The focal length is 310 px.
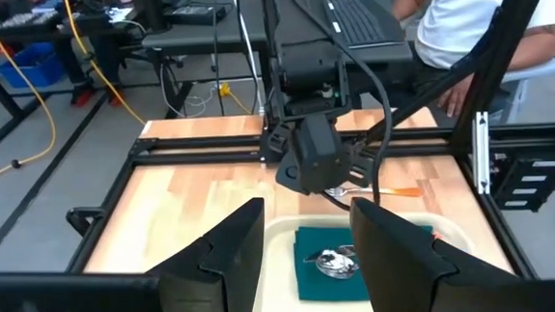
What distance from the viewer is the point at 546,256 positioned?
1.288m

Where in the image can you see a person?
(470, 27)

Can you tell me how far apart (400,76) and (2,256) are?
2013 mm

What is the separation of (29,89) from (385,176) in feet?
10.903

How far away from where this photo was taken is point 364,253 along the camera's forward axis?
0.302 ft

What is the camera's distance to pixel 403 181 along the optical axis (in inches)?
24.85

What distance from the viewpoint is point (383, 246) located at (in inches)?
3.12

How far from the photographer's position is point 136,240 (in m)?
0.577

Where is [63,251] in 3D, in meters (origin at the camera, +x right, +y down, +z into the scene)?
(-1.084, 0.483, 1.533)

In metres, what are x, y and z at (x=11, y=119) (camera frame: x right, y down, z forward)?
(-2.156, -0.297, 2.458)

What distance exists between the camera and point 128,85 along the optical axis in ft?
8.621

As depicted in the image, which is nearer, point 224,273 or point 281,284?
point 224,273

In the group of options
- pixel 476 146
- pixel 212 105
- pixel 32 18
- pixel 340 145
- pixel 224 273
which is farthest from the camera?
pixel 212 105

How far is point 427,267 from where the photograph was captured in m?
0.062

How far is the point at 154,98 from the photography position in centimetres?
247.1

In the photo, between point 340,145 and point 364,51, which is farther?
point 364,51

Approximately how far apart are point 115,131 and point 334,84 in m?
2.239

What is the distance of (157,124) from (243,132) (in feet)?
0.812
